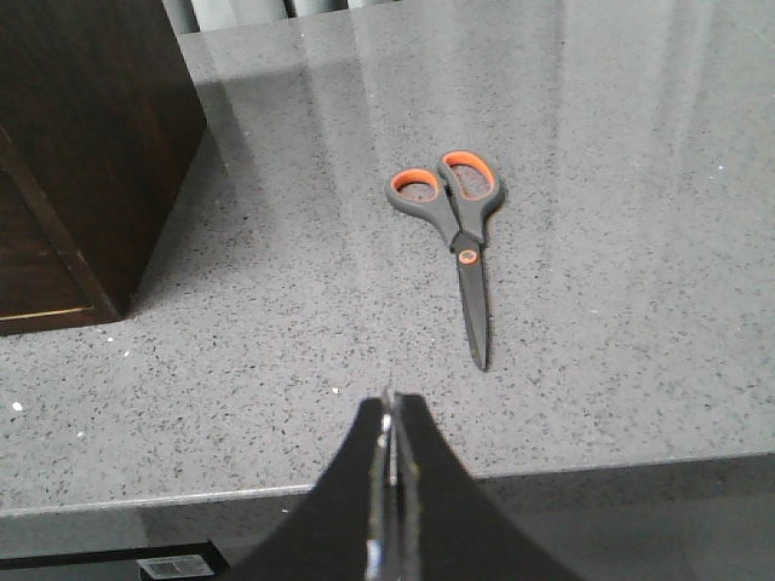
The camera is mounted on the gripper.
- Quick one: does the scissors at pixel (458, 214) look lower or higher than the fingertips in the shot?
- higher
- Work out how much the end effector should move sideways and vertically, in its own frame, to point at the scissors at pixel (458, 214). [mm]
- 47 mm to the right; 27 mm down
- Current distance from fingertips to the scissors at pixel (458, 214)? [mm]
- approx. 287 mm
